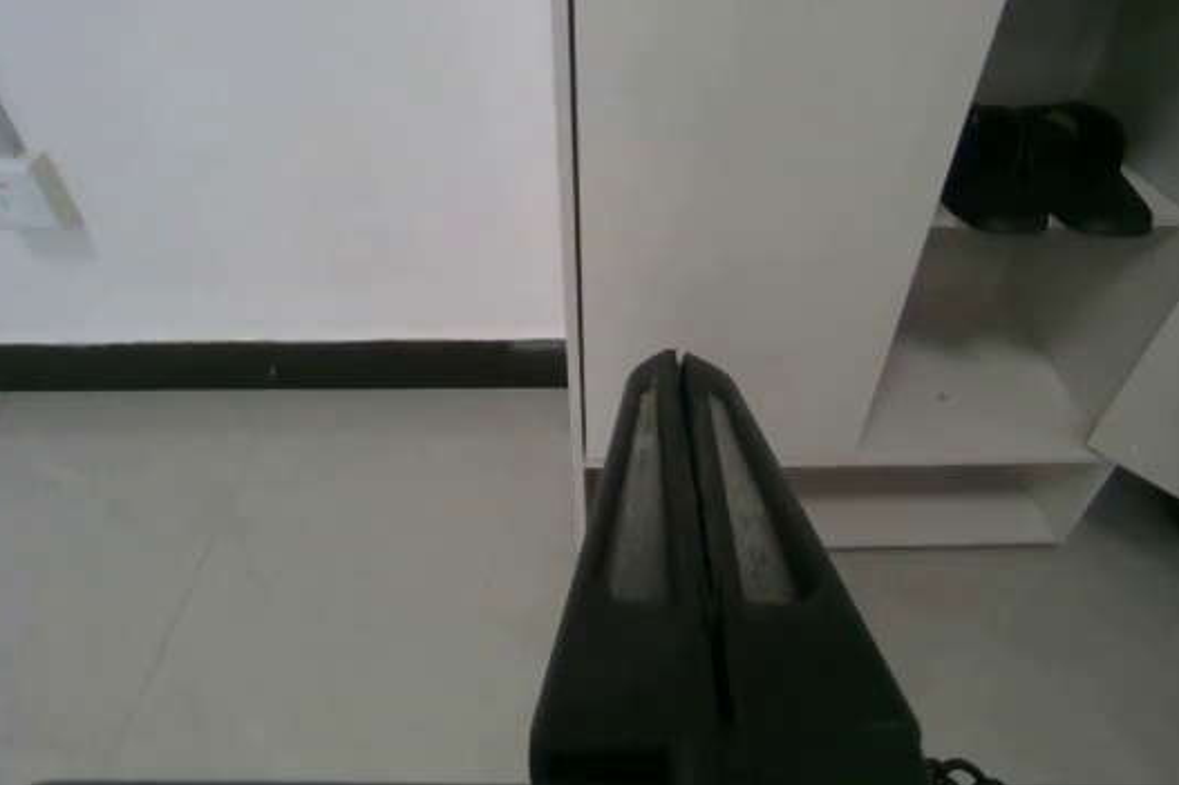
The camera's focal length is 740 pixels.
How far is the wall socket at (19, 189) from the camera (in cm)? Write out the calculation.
Physical size: about 6.9 cm
Opposite edges: (19, 157), (19, 229)
Size in pixels = 229 - 157 = 72 px
Depth = focal length * physical size / size in pixels = 740 * 6.9 / 72 = 70.9 cm
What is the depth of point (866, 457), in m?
0.62
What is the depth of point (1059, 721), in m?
0.60
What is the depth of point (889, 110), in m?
0.41
